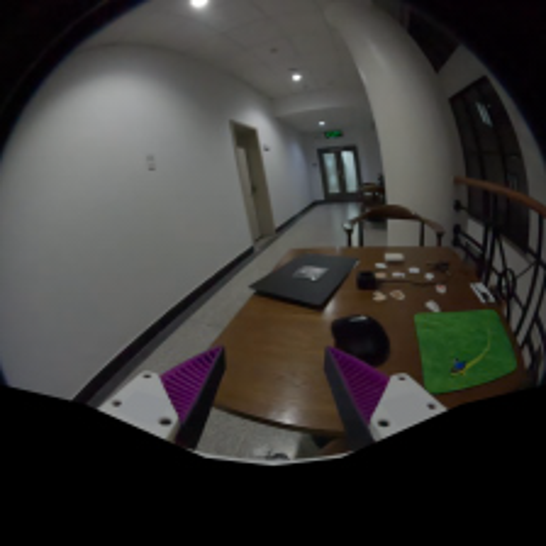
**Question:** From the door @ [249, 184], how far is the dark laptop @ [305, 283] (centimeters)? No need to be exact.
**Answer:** 351 cm.

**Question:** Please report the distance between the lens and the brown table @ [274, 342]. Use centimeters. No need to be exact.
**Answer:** 41 cm.

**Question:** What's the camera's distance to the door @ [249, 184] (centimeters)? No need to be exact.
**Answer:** 364 cm.

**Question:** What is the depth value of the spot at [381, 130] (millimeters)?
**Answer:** 1325 mm.

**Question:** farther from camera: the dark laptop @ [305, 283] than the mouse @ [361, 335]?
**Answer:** Yes.

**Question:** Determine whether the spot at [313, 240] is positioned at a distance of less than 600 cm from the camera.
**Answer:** Yes.

